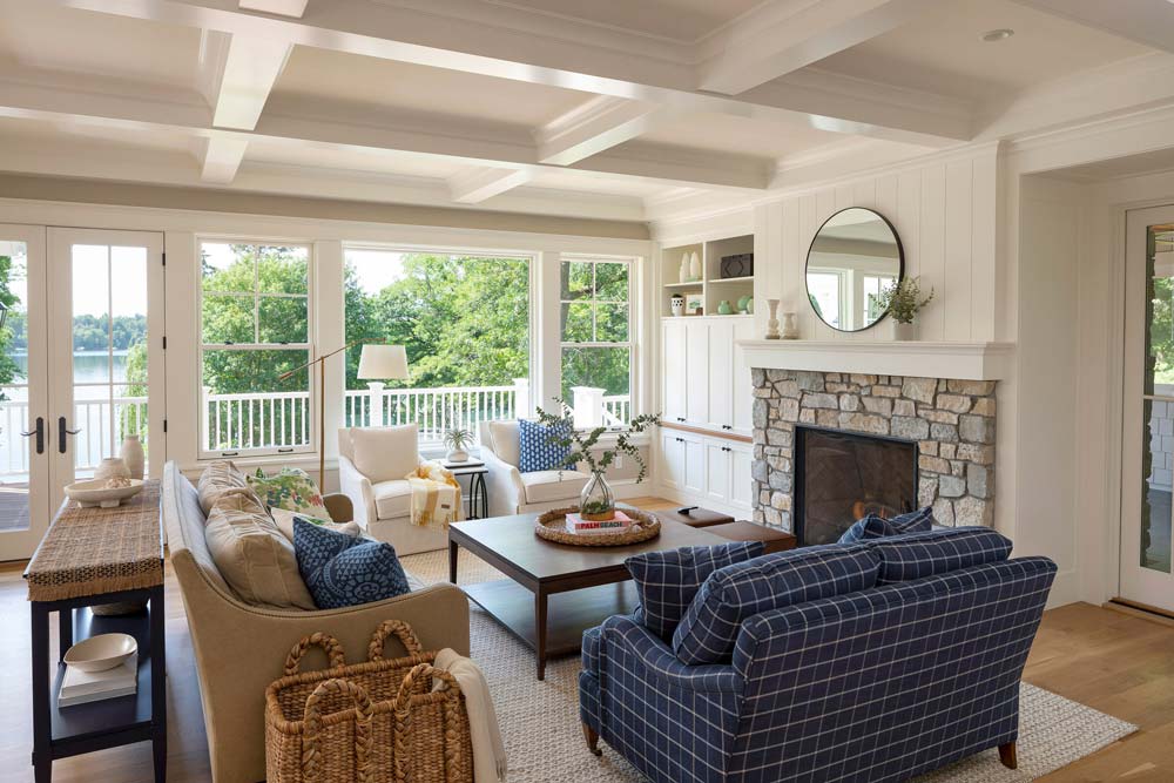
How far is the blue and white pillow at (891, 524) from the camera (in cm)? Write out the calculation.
Edges: (842, 533), (933, 518)
Real span ≈ 33.2 cm
Apparent span = sqrt((933 - 842)^2 + (533 - 518)^2) = 92 px
Focal length ≈ 830 px
Depth = focal length * real span / apparent span = 830 * 33.2 / 92 = 299.5 cm
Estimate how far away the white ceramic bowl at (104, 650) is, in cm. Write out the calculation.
Edges: (63, 662), (137, 644)
Real span ≈ 25.9 cm
Apparent span = sqrt((137 - 63)^2 + (662 - 644)^2) = 76 px
Depth = focal length * real span / apparent span = 830 * 25.9 / 76 = 282.9 cm
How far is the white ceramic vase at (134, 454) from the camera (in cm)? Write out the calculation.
Edges: (130, 434), (135, 479)
Real span ≈ 20.4 cm
Apparent span = sqrt((135 - 130)^2 + (479 - 434)^2) = 45 px
Depth = focal length * real span / apparent span = 830 * 20.4 / 45 = 376.3 cm
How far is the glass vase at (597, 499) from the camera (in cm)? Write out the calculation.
Edges: (597, 471), (597, 521)
Real span ≈ 25.4 cm
Apparent span = 521 - 471 = 50 px
Depth = focal length * real span / apparent span = 830 * 25.4 / 50 = 421.6 cm
